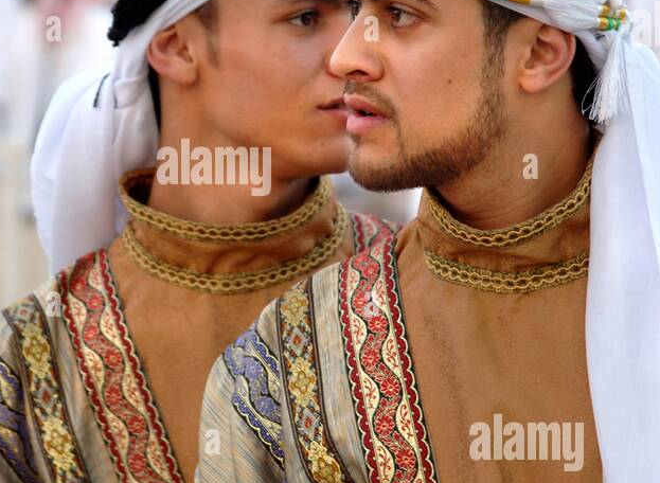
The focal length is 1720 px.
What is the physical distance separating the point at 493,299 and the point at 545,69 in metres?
0.30

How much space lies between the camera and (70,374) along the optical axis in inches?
99.0

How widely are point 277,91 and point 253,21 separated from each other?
115mm

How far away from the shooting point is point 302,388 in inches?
86.1

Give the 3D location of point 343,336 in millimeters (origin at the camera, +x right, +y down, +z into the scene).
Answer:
(17, 122, 2213)

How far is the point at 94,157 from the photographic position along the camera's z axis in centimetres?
273

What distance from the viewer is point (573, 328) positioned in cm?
217

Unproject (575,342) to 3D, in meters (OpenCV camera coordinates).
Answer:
(0.30, 0.13, 2.16)

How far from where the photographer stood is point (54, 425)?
2.49m

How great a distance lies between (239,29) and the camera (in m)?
2.62

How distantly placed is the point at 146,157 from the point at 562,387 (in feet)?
3.07

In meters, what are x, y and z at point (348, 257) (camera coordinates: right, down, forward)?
(0.03, 0.02, 2.57)

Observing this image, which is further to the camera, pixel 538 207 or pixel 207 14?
pixel 207 14

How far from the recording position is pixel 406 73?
6.97ft

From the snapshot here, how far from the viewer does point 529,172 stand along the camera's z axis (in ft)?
7.14

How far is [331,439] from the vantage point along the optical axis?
2159mm

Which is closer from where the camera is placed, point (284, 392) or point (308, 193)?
point (284, 392)

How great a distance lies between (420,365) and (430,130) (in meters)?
0.30

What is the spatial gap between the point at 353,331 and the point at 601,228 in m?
0.35

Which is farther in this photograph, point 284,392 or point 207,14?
point 207,14

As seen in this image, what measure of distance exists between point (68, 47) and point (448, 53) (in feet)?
35.0
